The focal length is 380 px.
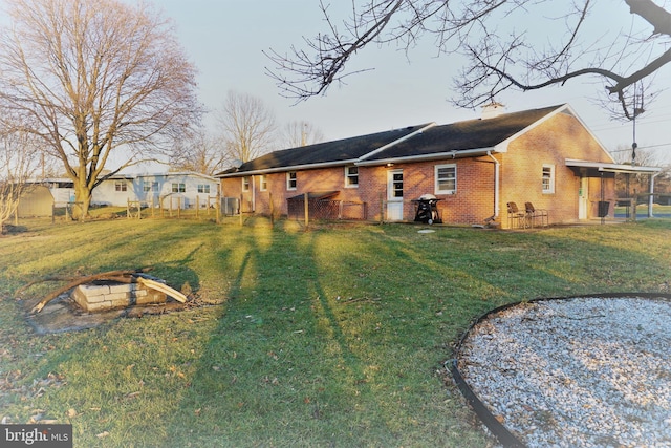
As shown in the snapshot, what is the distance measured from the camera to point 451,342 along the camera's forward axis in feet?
12.7

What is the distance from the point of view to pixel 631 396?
9.39 feet

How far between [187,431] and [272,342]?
1468 millimetres

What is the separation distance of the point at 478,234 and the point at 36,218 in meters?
26.6

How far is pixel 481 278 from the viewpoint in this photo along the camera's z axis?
6352mm

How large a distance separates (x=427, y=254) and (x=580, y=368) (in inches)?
205

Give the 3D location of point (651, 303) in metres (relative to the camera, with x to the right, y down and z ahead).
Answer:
(4.24, 1.07, 5.05)

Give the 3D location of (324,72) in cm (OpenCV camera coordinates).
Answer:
(-10, -140, 349)

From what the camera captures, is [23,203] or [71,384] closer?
[71,384]

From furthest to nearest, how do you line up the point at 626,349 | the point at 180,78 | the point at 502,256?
the point at 180,78 → the point at 502,256 → the point at 626,349

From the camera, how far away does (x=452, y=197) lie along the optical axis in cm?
1404

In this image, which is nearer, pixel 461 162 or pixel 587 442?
pixel 587 442

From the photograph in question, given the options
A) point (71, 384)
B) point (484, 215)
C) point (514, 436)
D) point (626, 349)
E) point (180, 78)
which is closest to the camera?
point (514, 436)

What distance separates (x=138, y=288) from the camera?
17.6 feet

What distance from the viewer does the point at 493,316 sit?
458 centimetres

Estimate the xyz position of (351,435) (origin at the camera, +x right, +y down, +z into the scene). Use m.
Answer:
(0.10, 1.37, 2.43)

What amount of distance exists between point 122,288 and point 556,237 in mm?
10666

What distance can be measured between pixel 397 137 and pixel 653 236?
36.1ft

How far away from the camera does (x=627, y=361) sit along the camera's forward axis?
3.38m

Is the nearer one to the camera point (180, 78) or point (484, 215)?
point (484, 215)

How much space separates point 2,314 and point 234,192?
20.9 m

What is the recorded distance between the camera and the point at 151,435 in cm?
242

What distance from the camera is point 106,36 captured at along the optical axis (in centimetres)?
2005
